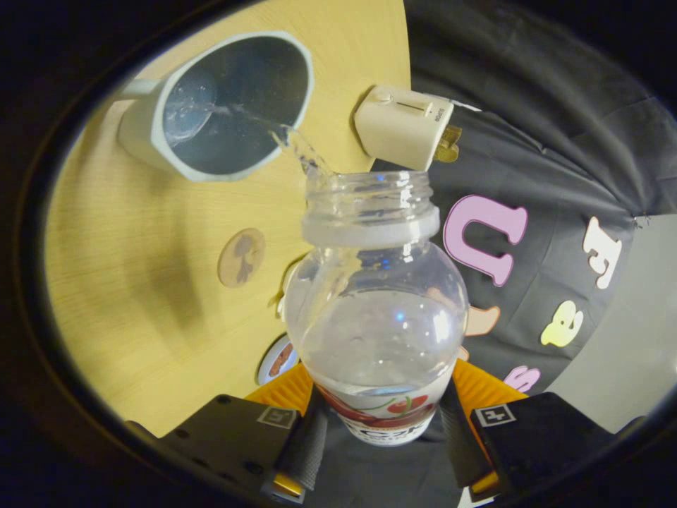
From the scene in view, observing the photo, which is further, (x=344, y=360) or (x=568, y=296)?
(x=568, y=296)

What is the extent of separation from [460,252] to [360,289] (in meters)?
0.737

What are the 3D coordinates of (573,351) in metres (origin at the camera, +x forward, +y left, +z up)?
(0.535, -1.039, -0.519)

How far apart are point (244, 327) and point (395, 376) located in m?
0.308

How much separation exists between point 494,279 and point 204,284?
0.809 m

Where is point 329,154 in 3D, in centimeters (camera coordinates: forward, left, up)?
(37.7, 2.4, 20.2)

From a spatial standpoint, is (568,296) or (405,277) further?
(568,296)

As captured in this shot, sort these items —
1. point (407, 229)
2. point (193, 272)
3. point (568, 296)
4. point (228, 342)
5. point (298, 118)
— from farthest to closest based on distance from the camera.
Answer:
point (568, 296) > point (228, 342) > point (193, 272) > point (298, 118) > point (407, 229)

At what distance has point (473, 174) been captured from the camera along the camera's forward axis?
2.191 feet

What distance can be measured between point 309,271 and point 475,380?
99 millimetres

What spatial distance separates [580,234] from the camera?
0.534m

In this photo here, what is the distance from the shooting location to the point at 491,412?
51 mm

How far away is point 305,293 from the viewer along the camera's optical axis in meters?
0.078

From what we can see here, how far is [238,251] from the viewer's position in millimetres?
248

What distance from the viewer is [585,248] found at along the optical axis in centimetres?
52.5

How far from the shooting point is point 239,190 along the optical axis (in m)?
0.215

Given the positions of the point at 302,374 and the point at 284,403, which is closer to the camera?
the point at 284,403

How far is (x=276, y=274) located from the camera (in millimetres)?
367

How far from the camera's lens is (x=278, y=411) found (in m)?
0.069

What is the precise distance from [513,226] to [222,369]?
914mm

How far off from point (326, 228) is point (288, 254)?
32.4 centimetres

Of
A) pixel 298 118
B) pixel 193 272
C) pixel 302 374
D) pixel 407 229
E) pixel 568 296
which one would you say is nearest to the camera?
pixel 407 229

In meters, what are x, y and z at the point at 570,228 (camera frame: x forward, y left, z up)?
(0.551, -0.878, 0.134)
